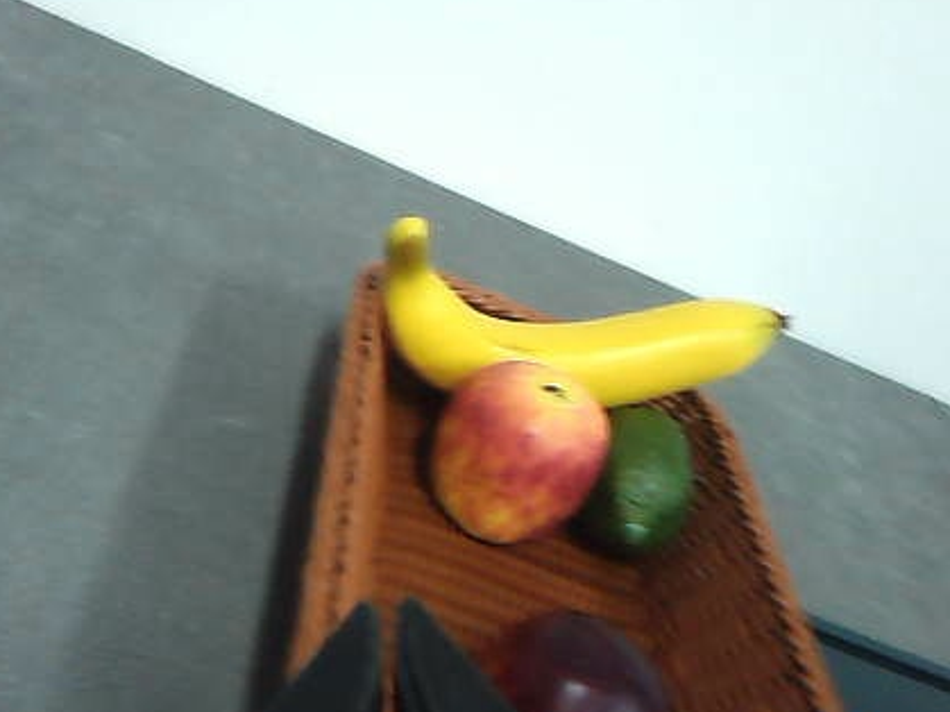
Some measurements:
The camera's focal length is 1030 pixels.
Of the two objects the banana and the apple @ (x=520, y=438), which is at the greater distance from the gripper's fingertips? The banana.
Toward the dark green fruit @ (x=635, y=509) in the image: is the banana moved up or down? Down.
In terms of horizontal position, does the gripper sit left of the dark green fruit @ (x=635, y=509)? Yes.
If the gripper travels 0.13 meters the way it's pointing, do its fingertips stop short of the point level with the dark green fruit @ (x=635, y=509)? Yes.
